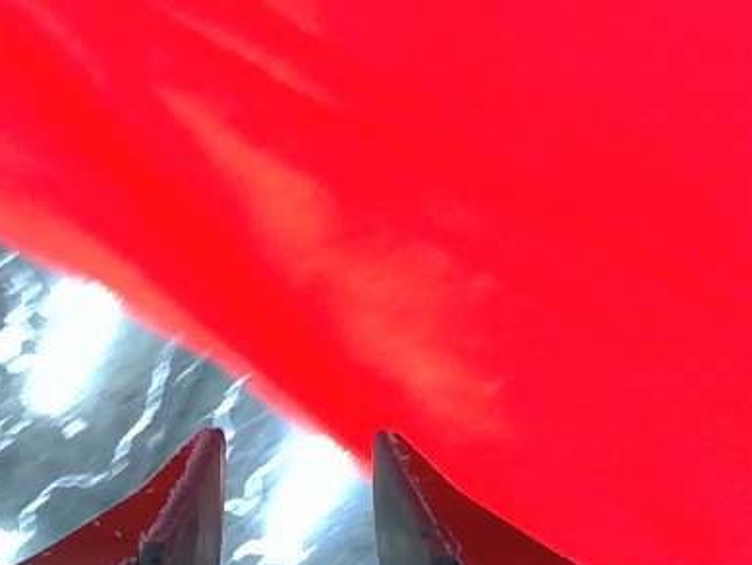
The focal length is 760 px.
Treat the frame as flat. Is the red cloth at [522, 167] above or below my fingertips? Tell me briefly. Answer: In the frame, the red cloth at [522, 167] is above the fingertips.
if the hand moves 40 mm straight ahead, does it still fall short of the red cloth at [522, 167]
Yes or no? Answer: yes
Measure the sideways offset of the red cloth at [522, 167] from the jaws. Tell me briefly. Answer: 62 mm to the right or so.
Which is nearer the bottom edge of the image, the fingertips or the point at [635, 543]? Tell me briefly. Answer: The point at [635, 543] is nearer the bottom of the image than the fingertips.
